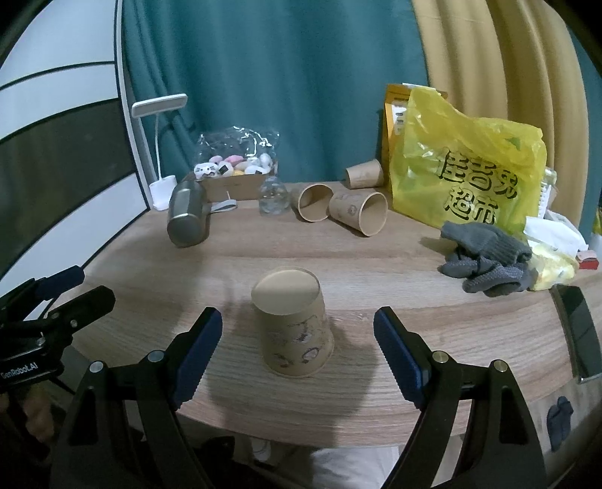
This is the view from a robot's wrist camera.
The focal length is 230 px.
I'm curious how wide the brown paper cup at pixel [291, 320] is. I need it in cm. about 5.2 cm
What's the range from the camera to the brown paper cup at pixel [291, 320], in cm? about 15.2 cm
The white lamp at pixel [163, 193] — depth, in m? about 0.584 m
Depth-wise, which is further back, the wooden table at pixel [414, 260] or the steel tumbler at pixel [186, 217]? the steel tumbler
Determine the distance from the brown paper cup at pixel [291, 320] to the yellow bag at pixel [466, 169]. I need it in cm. about 38.1 cm
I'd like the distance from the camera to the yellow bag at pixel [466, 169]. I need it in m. about 0.307 m
